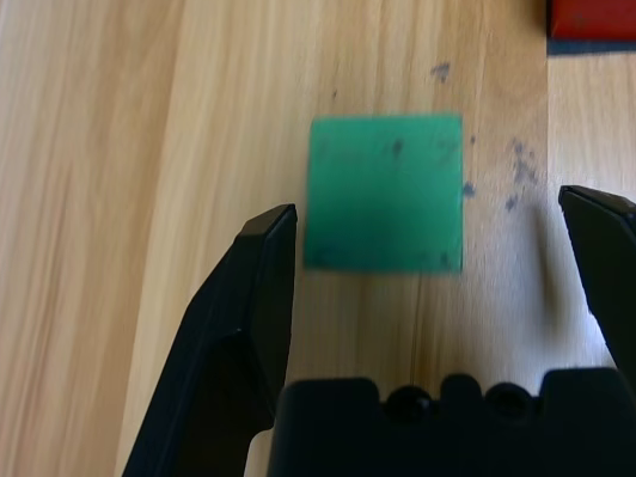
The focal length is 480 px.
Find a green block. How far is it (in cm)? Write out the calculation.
Pixel: (384, 191)
Endpoints: (306, 193), (464, 193)
Size in the image = 464 - 306 = 158 px
Physical size ≈ 5.1 cm
Distance = focal length × physical size / size in the image = 480 × 5.1 / 158 = 15.5 cm
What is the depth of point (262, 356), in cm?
8.3
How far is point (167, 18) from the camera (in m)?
0.180
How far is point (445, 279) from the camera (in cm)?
14.4
